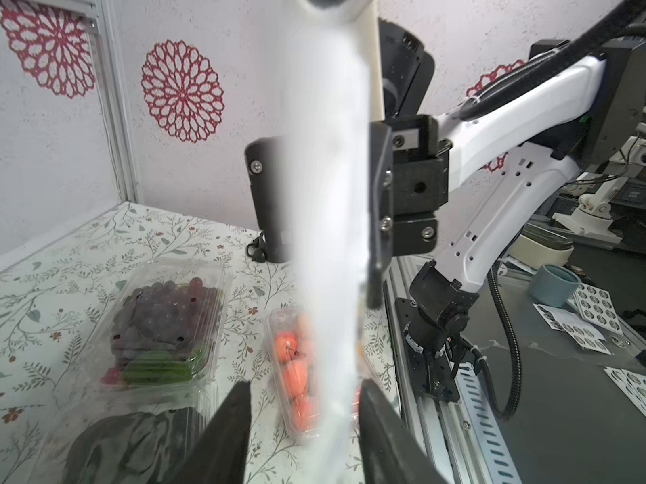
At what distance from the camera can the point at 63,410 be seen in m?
0.310

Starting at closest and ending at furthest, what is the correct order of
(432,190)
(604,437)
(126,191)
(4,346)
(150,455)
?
(432,190)
(150,455)
(4,346)
(604,437)
(126,191)

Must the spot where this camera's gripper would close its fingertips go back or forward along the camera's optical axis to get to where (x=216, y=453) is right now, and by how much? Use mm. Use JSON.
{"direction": "back", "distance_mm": 36}

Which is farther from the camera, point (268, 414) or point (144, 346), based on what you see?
point (268, 414)

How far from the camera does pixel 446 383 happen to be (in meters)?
0.425

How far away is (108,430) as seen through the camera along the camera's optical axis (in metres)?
0.257

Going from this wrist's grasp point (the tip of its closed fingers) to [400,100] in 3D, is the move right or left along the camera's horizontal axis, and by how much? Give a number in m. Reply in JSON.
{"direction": "right", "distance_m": 0.057}

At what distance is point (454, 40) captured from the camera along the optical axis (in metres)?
0.540

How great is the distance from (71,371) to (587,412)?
2.590 feet

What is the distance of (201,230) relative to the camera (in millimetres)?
668

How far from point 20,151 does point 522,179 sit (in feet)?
2.666

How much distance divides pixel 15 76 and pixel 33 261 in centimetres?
30.9

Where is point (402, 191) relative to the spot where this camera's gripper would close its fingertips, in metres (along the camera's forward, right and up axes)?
(0.045, 0.045, 0.074)

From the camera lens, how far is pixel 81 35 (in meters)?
0.543

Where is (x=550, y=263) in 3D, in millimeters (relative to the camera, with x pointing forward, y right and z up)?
(709, 572, -51)

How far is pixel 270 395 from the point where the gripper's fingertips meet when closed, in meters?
0.324

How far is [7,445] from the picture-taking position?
27.4cm

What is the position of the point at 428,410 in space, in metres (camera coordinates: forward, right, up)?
(0.406, 0.153, -0.232)

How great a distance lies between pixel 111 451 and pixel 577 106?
0.543 m

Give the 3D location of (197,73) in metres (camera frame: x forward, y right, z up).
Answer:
(0.612, -0.292, 0.368)

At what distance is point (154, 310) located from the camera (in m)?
0.355

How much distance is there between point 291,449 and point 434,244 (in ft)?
1.025

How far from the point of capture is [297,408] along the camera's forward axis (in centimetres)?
32.9

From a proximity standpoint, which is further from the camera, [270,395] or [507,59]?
[507,59]

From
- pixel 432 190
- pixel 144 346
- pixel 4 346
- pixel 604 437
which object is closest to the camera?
pixel 432 190

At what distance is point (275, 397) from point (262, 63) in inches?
24.35

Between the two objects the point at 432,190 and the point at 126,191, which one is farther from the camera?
the point at 126,191
